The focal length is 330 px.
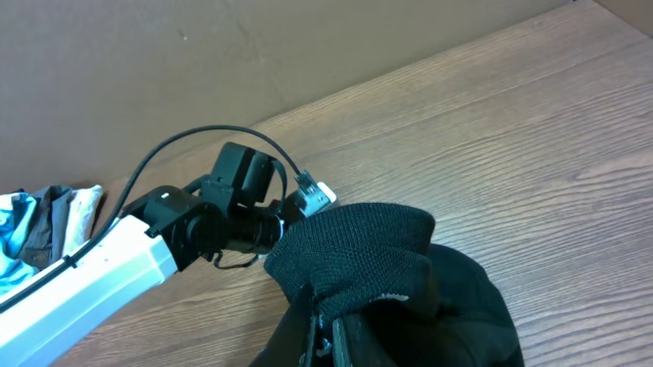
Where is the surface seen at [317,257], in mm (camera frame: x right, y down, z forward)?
(-2, 20, 90)

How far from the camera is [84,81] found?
62.0cm

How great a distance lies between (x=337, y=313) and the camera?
0.073 metres

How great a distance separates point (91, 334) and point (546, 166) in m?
0.838

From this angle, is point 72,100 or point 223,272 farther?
point 72,100

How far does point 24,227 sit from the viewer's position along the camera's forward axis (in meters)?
0.639

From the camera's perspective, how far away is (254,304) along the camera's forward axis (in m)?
0.537

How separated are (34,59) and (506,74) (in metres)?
0.859

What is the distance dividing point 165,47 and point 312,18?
0.910ft

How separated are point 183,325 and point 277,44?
1.780 ft

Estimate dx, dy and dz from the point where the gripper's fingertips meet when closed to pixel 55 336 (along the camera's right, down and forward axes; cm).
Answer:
(-20.2, 8.2, 15.3)

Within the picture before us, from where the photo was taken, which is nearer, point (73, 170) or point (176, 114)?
point (176, 114)

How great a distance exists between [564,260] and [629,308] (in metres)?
0.076

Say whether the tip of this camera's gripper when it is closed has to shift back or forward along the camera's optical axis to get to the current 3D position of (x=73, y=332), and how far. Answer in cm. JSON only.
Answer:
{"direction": "forward", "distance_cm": 16.4}

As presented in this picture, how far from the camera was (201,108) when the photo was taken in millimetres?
727

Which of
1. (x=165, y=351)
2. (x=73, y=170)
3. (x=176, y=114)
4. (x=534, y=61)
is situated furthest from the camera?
(x=73, y=170)

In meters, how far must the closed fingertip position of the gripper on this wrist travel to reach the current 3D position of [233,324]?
0.497

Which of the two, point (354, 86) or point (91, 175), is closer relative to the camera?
point (354, 86)

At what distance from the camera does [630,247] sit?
418mm

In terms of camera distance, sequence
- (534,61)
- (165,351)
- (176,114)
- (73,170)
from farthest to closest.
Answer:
1. (73,170)
2. (176,114)
3. (534,61)
4. (165,351)

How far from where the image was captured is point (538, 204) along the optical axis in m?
0.483

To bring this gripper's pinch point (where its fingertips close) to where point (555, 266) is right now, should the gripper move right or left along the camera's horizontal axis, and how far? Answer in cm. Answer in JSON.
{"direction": "right", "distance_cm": 30.6}

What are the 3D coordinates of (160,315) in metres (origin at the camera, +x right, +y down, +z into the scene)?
(-0.287, 0.236, 0.580)

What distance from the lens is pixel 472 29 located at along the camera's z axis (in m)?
0.710

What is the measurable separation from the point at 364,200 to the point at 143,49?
0.485m

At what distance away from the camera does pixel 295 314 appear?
7.2 cm

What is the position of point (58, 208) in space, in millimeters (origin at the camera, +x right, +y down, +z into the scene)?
(-569, 57, 704)
